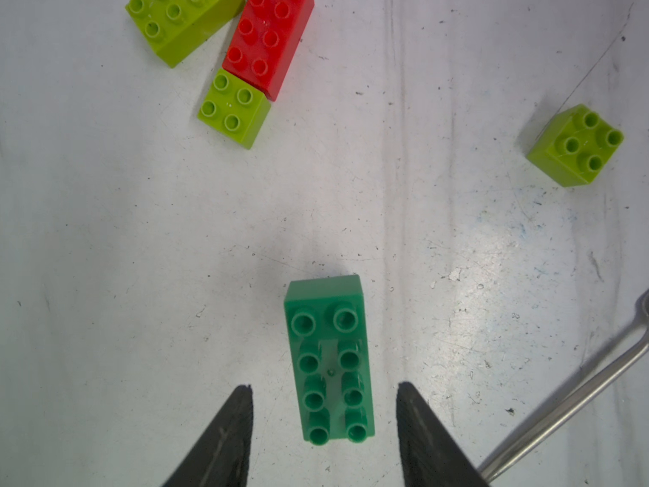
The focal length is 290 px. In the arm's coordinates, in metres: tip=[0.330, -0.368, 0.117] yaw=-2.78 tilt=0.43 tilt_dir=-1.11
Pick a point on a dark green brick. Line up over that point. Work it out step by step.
Dark green brick: at (331, 361)
Where the gripper would land: (321, 362)
Offset right in the image ≈ 0.004 m
Offset up in the image ≈ 0.000 m
Image right, in the arm's axes = (cos(yaw), sin(yaw)) = (cos(-2.78), sin(-2.78)) = (-0.935, -0.354)
Image up, in the arm's axes = (-sin(yaw), cos(yaw)) = (0.354, -0.935)
Move = offset right × image right + offset up × image up = 0.004 × (-0.935, -0.354) + 0.000 × (0.354, -0.935) = (-0.004, -0.001) m
New position = tip + move = (0.330, -0.368) + (-0.004, -0.001) = (0.326, -0.369) m
Length of the move = √((-0.004)² + (-0.001)²) = 0.004 m
Lined up before moving (within 0.02 m)? 0.004 < 0.02, so yes
